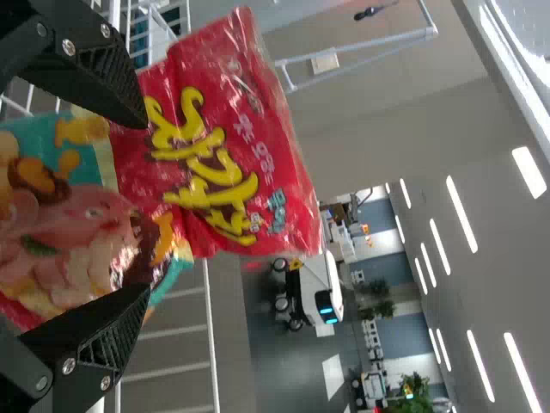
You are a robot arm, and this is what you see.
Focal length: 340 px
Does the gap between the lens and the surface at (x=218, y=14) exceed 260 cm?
No.
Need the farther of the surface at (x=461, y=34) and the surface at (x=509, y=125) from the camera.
surface at (x=509, y=125)
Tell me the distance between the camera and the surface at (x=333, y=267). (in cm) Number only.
396
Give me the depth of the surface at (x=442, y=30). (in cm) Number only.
144
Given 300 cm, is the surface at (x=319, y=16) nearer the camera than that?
Yes.
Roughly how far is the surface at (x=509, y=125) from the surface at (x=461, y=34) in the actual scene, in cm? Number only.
55
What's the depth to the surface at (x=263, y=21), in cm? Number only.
178
